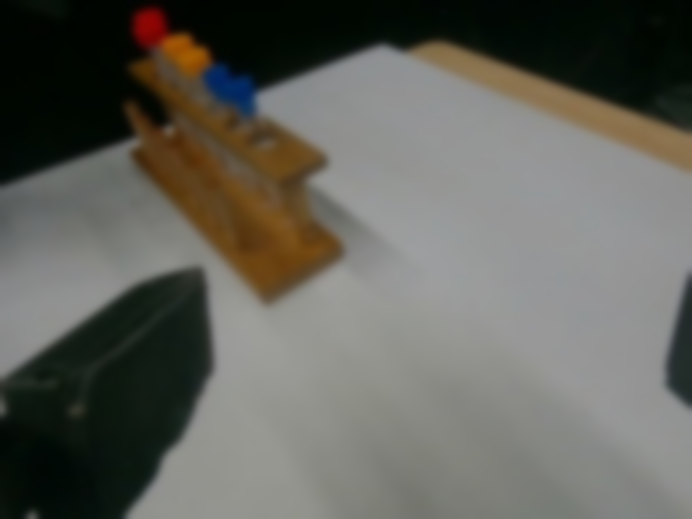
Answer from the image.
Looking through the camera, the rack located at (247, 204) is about 374 mm away.
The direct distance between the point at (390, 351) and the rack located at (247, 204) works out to 170 mm.
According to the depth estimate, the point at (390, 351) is 280 mm from the camera.
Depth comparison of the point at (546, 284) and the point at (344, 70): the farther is the point at (344, 70).
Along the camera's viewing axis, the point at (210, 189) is 309 mm out.
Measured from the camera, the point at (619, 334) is 266 mm away.
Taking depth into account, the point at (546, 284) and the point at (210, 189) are 227 mm apart.
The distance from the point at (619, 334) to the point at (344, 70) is 439 mm.
